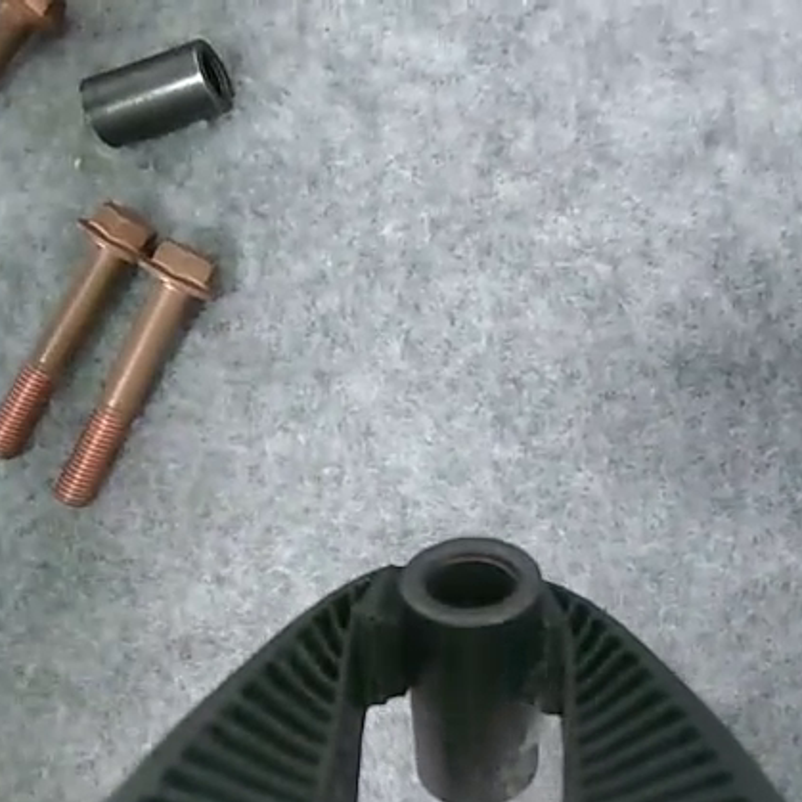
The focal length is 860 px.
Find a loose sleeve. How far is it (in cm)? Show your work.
Location: (155, 92)
Opposite edges: (86, 120), (227, 71)
Span in pixels = √((227 − 86)² + (120 − 71)²) = 149 px
Actual span ≈ 3.8 cm
Depth = focal length × actual span / span in pixels = 860 × 3.8 / 149 = 21.9 cm
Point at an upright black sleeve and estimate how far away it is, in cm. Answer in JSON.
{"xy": [469, 676], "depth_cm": 11.6}
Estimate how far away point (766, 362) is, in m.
0.207
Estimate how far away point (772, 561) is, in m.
0.205
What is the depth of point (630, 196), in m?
0.213
